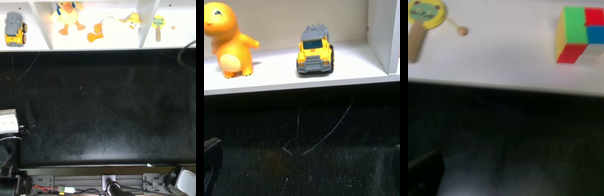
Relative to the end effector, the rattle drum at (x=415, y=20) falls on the left.
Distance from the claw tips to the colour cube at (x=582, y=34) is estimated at 15.5cm.
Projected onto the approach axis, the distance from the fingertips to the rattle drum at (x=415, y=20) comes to 17.6cm.
